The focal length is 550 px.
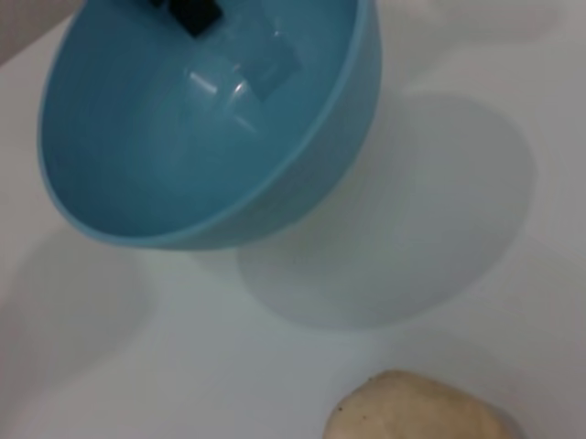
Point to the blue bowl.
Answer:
(184,137)

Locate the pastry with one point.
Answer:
[421,412]

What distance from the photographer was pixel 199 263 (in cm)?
30.3
